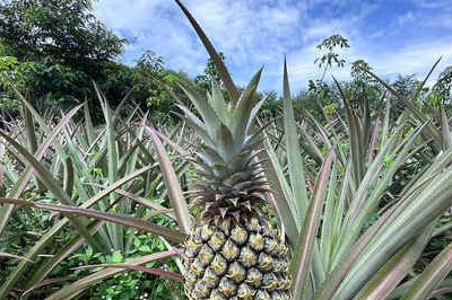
### Please tell me how long the pineapple crown seen at [227, 152] is.
6.2 inches

### the depth at the reddish-tinged leaf seen at [138, 268]?
16.4 inches

### Is the long green leaf seen at [310, 240] nearer to the camera than the pineapple crown seen at [227, 152], or the other way round?
The pineapple crown

